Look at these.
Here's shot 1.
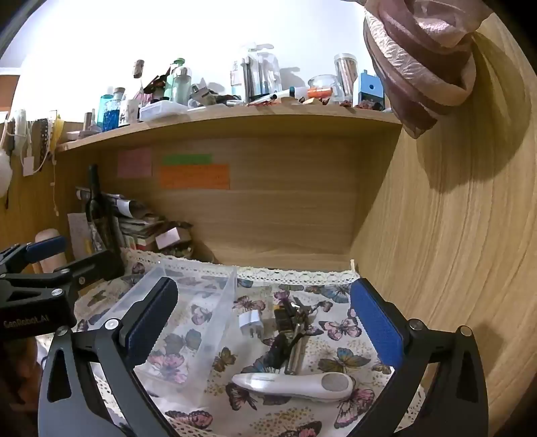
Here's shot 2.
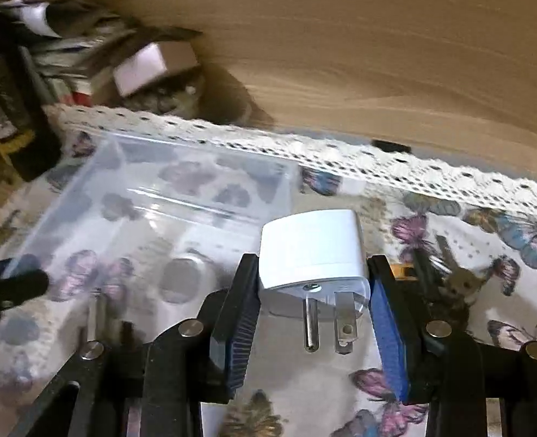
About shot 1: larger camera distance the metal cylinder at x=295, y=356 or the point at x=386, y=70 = the metal cylinder at x=295, y=356
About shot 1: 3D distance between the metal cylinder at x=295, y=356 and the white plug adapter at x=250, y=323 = 0.09 metres
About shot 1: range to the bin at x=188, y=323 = 0.32 metres
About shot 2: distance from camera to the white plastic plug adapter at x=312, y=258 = 0.11 metres
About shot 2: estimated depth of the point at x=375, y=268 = 0.11 metres
